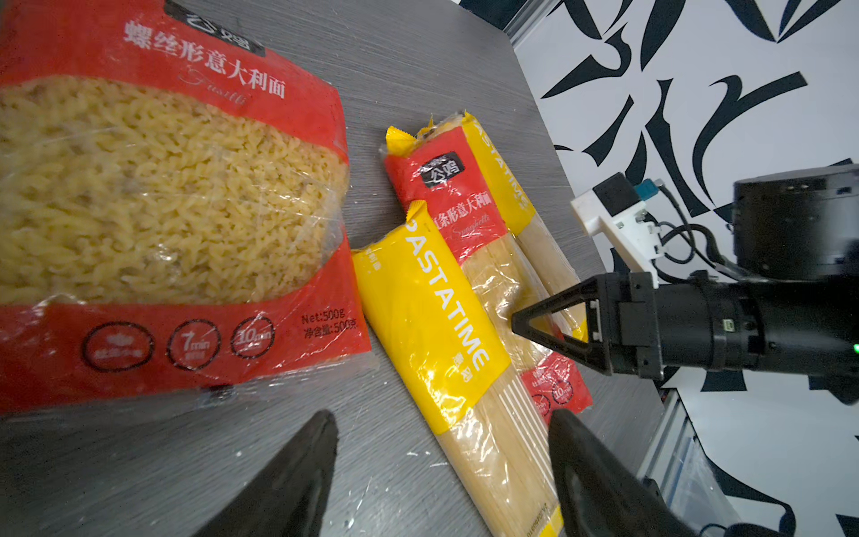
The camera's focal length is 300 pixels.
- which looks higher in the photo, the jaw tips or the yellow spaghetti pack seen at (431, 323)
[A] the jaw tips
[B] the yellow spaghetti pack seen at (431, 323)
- B
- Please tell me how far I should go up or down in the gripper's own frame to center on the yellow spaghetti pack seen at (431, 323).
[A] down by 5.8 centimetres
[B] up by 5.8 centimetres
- A
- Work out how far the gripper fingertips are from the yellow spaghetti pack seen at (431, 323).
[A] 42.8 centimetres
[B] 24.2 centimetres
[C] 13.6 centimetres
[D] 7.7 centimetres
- C
